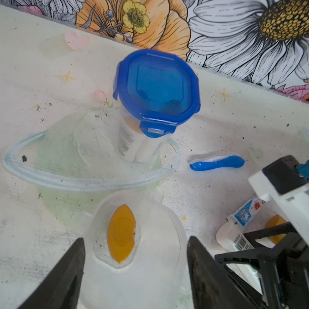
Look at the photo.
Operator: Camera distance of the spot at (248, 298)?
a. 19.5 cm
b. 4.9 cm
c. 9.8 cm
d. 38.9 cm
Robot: a
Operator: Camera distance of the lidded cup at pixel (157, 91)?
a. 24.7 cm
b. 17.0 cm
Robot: b
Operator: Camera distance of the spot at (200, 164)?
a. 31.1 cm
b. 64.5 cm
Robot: a
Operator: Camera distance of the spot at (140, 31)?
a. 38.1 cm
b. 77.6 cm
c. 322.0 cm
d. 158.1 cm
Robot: a
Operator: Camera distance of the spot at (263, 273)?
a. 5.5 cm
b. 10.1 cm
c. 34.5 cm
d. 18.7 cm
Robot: d
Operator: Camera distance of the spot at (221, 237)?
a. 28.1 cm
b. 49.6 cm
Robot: a
